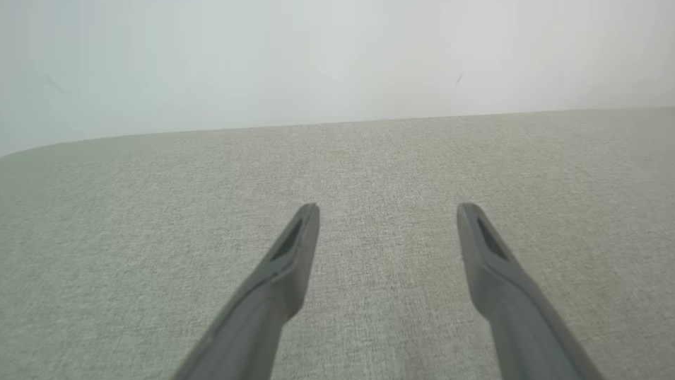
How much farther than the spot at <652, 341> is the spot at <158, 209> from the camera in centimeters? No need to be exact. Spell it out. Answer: twelve centimetres
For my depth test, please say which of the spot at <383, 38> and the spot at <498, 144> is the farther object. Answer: the spot at <383, 38>
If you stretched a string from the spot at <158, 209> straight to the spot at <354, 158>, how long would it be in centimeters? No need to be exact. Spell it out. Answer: fifteen centimetres
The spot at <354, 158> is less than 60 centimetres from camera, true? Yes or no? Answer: yes
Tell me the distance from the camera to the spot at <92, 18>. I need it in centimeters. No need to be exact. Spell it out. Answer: fifty centimetres
